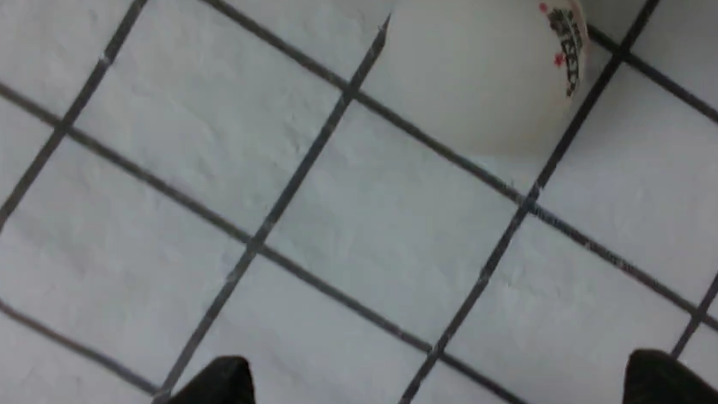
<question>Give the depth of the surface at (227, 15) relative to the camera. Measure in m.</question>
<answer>~0.176 meters.</answer>
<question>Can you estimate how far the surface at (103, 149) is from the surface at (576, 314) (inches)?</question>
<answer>~4.5 inches.</answer>
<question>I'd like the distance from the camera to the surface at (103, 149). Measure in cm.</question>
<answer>~17.7 centimeters.</answer>
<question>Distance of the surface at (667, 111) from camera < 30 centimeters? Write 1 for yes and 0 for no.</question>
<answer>1</answer>
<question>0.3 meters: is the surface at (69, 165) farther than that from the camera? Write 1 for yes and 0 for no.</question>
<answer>0</answer>
